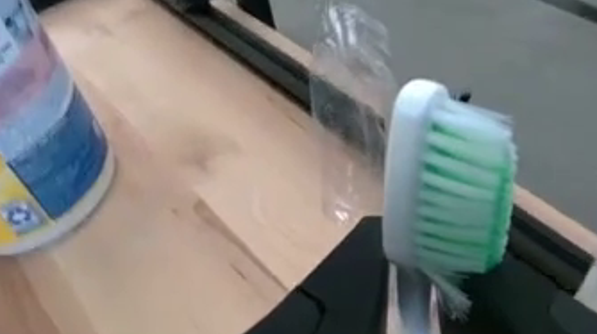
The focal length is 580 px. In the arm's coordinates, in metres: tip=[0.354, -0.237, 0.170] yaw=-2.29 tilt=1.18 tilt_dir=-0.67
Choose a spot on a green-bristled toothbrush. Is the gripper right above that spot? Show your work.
Green-bristled toothbrush: pixel (449, 200)
Going straight down, the gripper lands at: (412, 239)
Gap right in the image ≈ 0.006 m
Gap up in the image ≈ -0.011 m, ignoring height (the point only appears above the landing spot because of the viewpoint)
Image right, in the arm's axes = (cos(yaw), sin(yaw)) = (cos(-2.29), sin(-2.29)) = (-0.659, -0.752)
Image up, in the arm's axes = (-sin(yaw), cos(yaw)) = (0.752, -0.659)
Move = gap right × image right + gap up × image up = 0.006 × (-0.659, -0.752) + (-0.011) × (0.752, -0.659) = (-0.012, 0.003) m
Target = tip + move = (0.354, -0.237) + (-0.012, 0.003) = (0.342, -0.234) m
Length of the move = √((-0.012)² + 0.003²) = 0.012 m
Lined up (within 0.02 m)? 0.012 < 0.02, so yes
